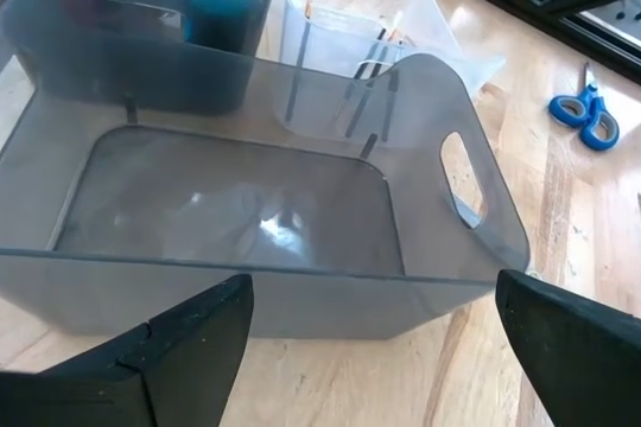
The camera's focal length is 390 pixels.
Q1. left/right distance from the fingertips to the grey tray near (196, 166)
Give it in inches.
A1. Left: 3.7 in.

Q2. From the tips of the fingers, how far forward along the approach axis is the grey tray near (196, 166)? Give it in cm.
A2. 12.8 cm.

